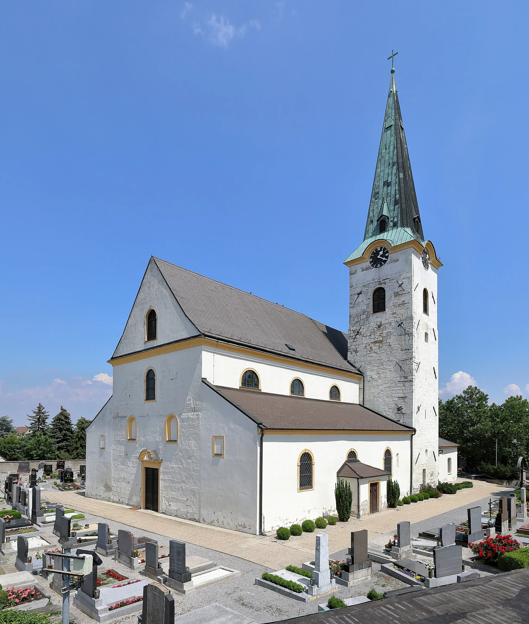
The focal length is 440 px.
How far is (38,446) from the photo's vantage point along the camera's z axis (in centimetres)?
4381

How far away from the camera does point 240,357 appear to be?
21830 mm

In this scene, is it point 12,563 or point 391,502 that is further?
point 391,502

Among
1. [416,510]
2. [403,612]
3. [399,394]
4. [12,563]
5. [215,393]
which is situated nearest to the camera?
[403,612]

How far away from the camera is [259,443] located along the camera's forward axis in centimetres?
1712

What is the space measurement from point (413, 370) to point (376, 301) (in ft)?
17.5

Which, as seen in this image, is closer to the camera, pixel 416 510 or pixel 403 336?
pixel 416 510

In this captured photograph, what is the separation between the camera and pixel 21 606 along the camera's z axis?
9.62 m

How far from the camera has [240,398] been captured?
20.0m

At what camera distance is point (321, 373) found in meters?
27.0

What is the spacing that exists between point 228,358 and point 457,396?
3029 cm

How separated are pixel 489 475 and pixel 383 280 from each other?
799 inches

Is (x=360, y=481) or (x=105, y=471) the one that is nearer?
(x=360, y=481)

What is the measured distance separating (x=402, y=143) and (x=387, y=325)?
14109 mm

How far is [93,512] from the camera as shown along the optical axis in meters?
20.7

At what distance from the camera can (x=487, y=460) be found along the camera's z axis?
38.5 metres

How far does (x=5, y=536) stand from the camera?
15.8 meters

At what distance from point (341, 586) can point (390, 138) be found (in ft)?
100

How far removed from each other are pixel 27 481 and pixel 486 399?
39511 millimetres

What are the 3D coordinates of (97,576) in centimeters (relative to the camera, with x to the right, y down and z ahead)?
(-415, 658, 1099)

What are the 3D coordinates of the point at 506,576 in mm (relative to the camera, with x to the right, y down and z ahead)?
(3135, 3430, 5784)

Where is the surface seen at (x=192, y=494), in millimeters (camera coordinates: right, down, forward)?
(-3124, 7975, 19284)

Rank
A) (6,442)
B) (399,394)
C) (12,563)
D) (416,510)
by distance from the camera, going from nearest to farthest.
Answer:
1. (12,563)
2. (416,510)
3. (399,394)
4. (6,442)
